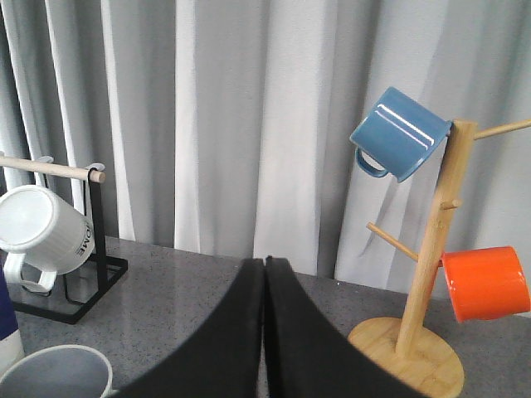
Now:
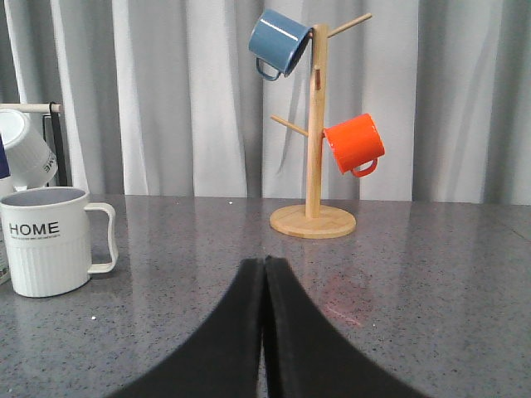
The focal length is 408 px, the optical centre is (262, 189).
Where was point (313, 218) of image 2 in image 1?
[406, 361]
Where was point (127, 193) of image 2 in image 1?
[177, 247]
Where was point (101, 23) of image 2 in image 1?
[162, 49]
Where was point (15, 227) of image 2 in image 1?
out of view
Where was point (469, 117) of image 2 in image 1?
out of view
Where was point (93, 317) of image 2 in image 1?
out of view
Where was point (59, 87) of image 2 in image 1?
[109, 118]
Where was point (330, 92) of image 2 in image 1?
hidden
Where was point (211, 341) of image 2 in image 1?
on the gripper
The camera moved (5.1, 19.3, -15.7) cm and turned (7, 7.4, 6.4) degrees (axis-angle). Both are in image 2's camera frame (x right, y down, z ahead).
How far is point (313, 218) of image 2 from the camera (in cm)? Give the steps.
In image 1: (406, 361)
Lens distortion: small
With the camera's turn undone = (406, 361) rotated by (-7, -7.4, -6.4) degrees = (377, 400)
Parallax in y = 400 − 218 = 182 px
Pixels from centre = 400 − 189 = 211 px
Depth = (focal length × move down − pixels from centre × move ahead) / parallax = (408 × 19.3 − 211 × (-15.7)) / 182 = (7874.4 − (-3312.7)) / 182 = 11187.1 / 182 = 61.5 cm
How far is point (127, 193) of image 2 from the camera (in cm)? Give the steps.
In image 1: (177, 247)
Lens distortion: small
With the camera's turn undone = (177, 247) rotated by (-7, -7.4, -6.4) degrees = (128, 315)
Parallax in y = 315 − 193 = 122 px
Pixels from centre = 315 − 189 = 126 px
Depth = (focal length × move down − pixels from centre × move ahead) / parallax = (408 × 19.3 − 126 × (-15.7)) / 122 = (7874.4 − (-1978.2)) / 122 = 9852.6 / 122 = 80.8 cm
